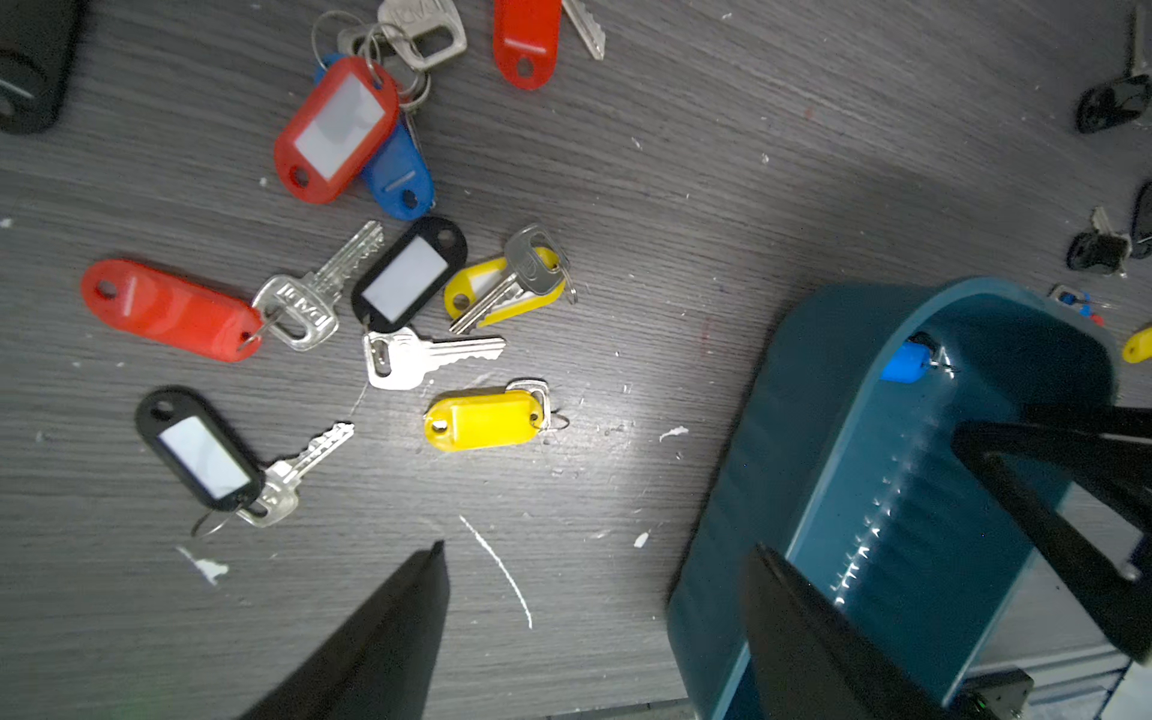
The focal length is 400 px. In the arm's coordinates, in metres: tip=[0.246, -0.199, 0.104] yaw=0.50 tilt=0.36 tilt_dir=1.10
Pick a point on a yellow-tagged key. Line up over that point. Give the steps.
Yellow-tagged key: at (482, 421)
Spot straight below the gripper: (525, 418)
Offset right in the picture ≈ -0.019 m
Offset up in the picture ≈ 0.001 m
Picture right, in the arm's axes = (cos(yaw), sin(yaw)) = (cos(0.50), sin(0.50)) = (0.878, 0.479)
Picture up, in the arm's axes = (-sin(yaw), cos(yaw)) = (-0.479, 0.878)
Move = offset right * picture right + offset up * picture up = -0.019 * (0.878, 0.479) + 0.001 * (-0.479, 0.878) = (-0.017, -0.008) m
New position = tip + move = (0.246, -0.199) + (-0.017, -0.008) = (0.229, -0.207) m
Length of the move = sqrt((-0.017)^2 + (-0.008)^2) = 0.019 m
Lined up before the move (within 0.02 m)? 0.019 < 0.02, so yes
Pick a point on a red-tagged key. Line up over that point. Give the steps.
Red-tagged key: at (141, 301)
Spot straight below the gripper: (525, 418)
Offset right in the picture ≈ -0.121 m
Offset up in the picture ≈ 0.054 m
Picture right, in the arm's axes = (cos(yaw), sin(yaw)) = (cos(0.50), sin(0.50)) = (0.878, 0.479)
Picture up, in the arm's axes = (-sin(yaw), cos(yaw)) = (-0.479, 0.878)
Move = offset right * picture right + offset up * picture up = -0.121 * (0.878, 0.479) + 0.054 * (-0.479, 0.878) = (-0.132, -0.011) m
New position = tip + move = (0.246, -0.199) + (-0.132, -0.011) = (0.114, -0.210) m
Length of the move = sqrt((-0.132)^2 + (-0.011)^2) = 0.132 m
Lined up before the move (within 0.02 m)? 0.132 >= 0.02, so no
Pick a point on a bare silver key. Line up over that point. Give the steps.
Bare silver key: at (402, 358)
Spot straight below the gripper: (525, 418)
Offset right in the picture ≈ -0.047 m
Offset up in the picture ≈ 0.029 m
Picture right, in the arm's axes = (cos(yaw), sin(yaw)) = (cos(0.50), sin(0.50)) = (0.878, 0.479)
Picture up, in the arm's axes = (-sin(yaw), cos(yaw)) = (-0.479, 0.878)
Move = offset right * picture right + offset up * picture up = -0.047 * (0.878, 0.479) + 0.029 * (-0.479, 0.878) = (-0.055, 0.003) m
New position = tip + move = (0.246, -0.199) + (-0.055, 0.003) = (0.191, -0.196) m
Length of the move = sqrt((-0.055)^2 + 0.003^2) = 0.055 m
Lined up before the move (within 0.02 m)? 0.055 >= 0.02, so no
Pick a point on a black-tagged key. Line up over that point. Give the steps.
Black-tagged key: at (186, 433)
Spot straight below the gripper: (525, 418)
Offset right in the picture ≈ -0.121 m
Offset up in the picture ≈ 0.009 m (measured parallel to the ground, though from here the point appears below the landing spot)
Picture right, in the arm's axes = (cos(yaw), sin(yaw)) = (cos(0.50), sin(0.50)) = (0.878, 0.479)
Picture up, in the arm's axes = (-sin(yaw), cos(yaw)) = (-0.479, 0.878)
Move = offset right * picture right + offset up * picture up = -0.121 * (0.878, 0.479) + 0.009 * (-0.479, 0.878) = (-0.111, -0.050) m
New position = tip + move = (0.246, -0.199) + (-0.111, -0.050) = (0.135, -0.249) m
Length of the move = sqrt((-0.111)^2 + (-0.050)^2) = 0.122 m
Lined up before the move (within 0.02 m)? 0.122 >= 0.02, so no
